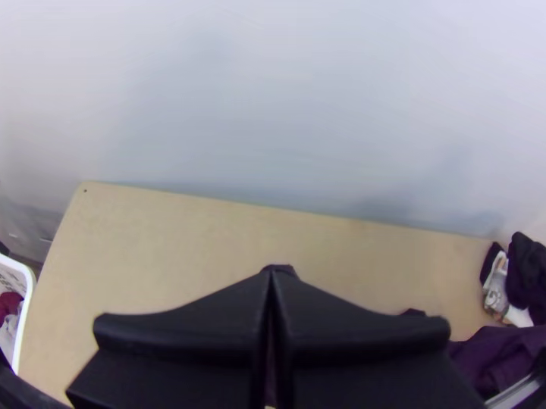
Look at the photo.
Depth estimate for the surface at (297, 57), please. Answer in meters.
0.309
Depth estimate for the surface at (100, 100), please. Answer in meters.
0.328
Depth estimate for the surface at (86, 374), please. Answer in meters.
0.030
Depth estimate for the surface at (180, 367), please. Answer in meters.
0.038
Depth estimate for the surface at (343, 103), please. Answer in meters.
0.365
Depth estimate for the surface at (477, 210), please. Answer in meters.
0.581
